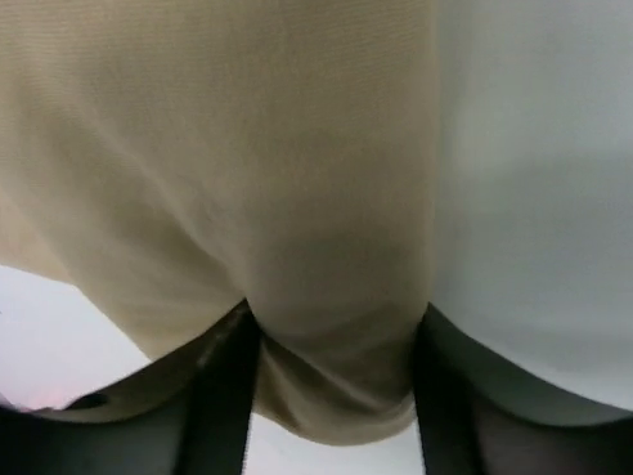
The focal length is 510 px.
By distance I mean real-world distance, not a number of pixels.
distance between the spot at pixel (381, 473) and the spot at pixel (73, 75)	0.203 metres
camera depth of the spot at pixel (381, 473)	0.230 metres
camera range to the spot at pixel (73, 75)	0.113 metres
the spot at pixel (80, 106)–the spot at pixel (507, 300) distance	0.117 metres
depth at the spot at pixel (521, 134)	0.104 metres
the spot at pixel (498, 268) depth	0.127 metres
